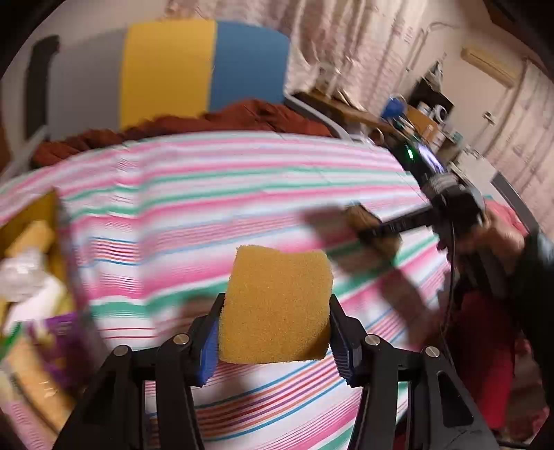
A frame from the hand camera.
| depth to the surface at <216, 383> | 13.6 cm |
| 3D distance between the cluttered desk at <409, 121> and the striped tablecloth at <215, 194> | 210.1 cm |
| the yellow sponge at <277, 305> camera range | 10.1 cm |
| camera distance the surface at <183, 132> minus the striped tablecloth at <215, 194> | 9.3 cm |
| the cluttered desk at <409, 121> z-depth | 147.5 cm |
| the surface at <311, 197> depth value | 33.1 cm |
